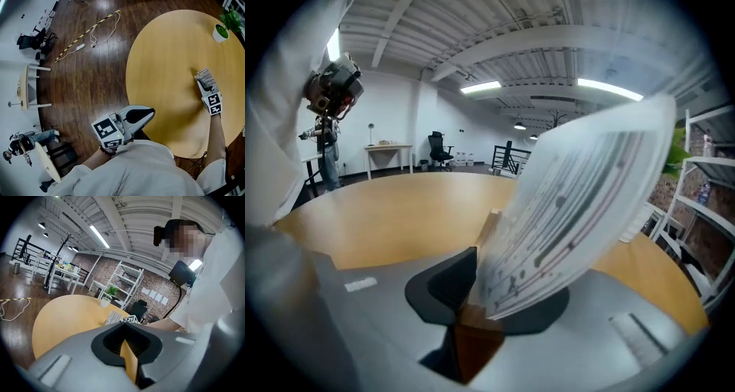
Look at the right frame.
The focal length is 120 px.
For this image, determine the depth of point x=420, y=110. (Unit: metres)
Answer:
The depth is 2.690 metres.
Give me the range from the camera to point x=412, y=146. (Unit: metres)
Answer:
Its depth is about 2.317 metres.
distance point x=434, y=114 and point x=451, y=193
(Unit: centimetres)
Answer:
401.7 centimetres or so.
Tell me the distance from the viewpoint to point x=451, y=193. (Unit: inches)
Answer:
12.1 inches, roughly.
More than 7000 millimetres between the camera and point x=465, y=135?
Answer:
no
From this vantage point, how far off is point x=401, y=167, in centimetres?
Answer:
Somewhere near 311.9 centimetres.
